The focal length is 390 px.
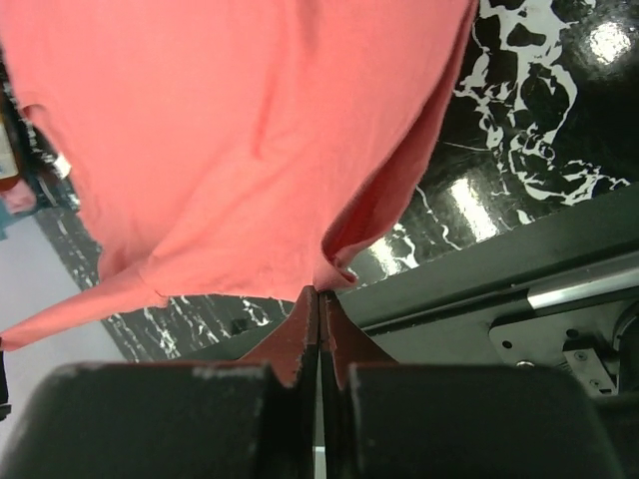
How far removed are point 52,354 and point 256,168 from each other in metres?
0.70

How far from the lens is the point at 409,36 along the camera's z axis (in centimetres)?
22.0

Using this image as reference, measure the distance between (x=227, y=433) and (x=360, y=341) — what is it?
64mm

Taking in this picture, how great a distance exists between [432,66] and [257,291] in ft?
0.87

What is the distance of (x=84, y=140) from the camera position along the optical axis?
0.50m

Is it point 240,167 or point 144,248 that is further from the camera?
point 144,248

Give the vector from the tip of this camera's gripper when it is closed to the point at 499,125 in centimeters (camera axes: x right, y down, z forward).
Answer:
(9.9, -8.5, 6.5)

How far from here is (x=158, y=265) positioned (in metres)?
0.45

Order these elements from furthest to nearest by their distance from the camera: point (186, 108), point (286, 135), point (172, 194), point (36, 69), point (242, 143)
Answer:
point (36, 69) > point (172, 194) > point (186, 108) > point (242, 143) > point (286, 135)

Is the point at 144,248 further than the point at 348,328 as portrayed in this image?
Yes

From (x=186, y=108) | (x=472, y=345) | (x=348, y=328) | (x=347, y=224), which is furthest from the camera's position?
(x=186, y=108)

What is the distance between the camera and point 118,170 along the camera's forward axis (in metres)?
0.48

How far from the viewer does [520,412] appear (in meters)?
0.03

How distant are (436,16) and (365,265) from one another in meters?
0.18

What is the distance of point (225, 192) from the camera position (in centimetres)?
36.7

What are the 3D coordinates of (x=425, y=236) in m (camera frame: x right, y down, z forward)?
(0.071, -0.005, 0.270)

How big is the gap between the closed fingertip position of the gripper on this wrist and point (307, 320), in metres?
0.04

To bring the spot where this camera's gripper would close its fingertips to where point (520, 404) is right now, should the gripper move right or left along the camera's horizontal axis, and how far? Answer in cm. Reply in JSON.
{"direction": "right", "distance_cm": 1.8}

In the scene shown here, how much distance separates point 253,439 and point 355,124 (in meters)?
0.25

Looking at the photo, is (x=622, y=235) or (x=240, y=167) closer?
(x=622, y=235)

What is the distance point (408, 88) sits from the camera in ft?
0.76

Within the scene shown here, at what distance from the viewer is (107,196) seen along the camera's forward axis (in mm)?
529

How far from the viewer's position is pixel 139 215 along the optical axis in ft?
1.63

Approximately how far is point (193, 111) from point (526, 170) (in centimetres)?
28.5

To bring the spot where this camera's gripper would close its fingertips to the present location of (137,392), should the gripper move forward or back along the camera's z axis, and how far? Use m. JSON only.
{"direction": "back", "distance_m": 0.116}

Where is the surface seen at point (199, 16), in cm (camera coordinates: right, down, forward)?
(-9.9, -18.1, 30.8)

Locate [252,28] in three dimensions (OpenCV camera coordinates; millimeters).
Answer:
(-52, -156, 281)
